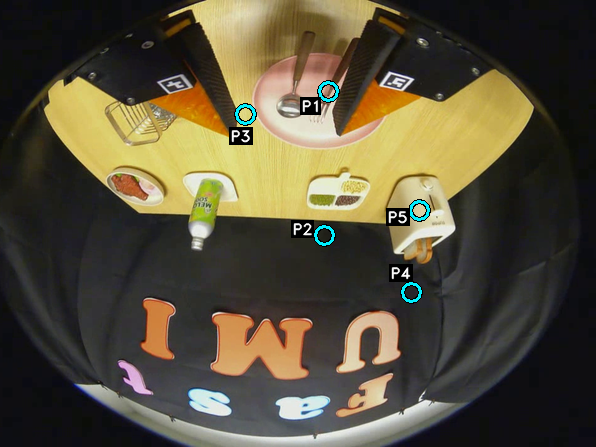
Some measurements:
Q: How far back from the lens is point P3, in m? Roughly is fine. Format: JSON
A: {"estimate_m": 0.28}
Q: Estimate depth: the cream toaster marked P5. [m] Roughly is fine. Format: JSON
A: {"estimate_m": 0.38}
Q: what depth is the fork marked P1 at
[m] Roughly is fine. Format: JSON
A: {"estimate_m": 0.23}
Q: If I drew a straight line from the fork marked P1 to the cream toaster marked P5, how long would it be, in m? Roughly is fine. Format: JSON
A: {"estimate_m": 0.32}
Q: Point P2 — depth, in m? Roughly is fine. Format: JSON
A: {"estimate_m": 0.76}
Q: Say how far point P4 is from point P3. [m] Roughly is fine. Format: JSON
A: {"estimate_m": 0.89}
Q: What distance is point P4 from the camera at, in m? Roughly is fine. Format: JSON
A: {"estimate_m": 0.71}
